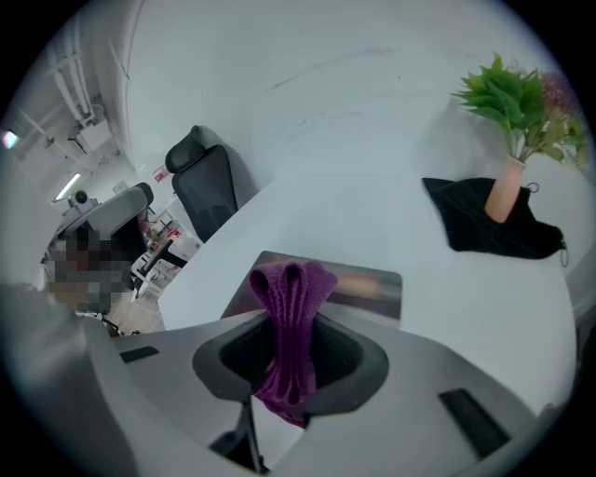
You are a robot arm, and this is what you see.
please estimate depth for the cloth @ 291,289
Give it in cm. Answer in JSON.
Answer: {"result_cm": 9.3}
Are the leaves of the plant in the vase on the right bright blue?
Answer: No, the leaves of the plant are green.
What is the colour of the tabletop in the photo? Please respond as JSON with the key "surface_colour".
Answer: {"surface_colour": "white"}
From where this photo was taken, how far away is the surface at 392,192 (cm)? Answer in JSON.
Answer: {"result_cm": 28.1}
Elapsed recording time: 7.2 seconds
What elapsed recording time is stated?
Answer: The stated elapsed recording time is 7.2 seconds.
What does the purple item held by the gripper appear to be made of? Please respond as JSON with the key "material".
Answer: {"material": "fabric"}
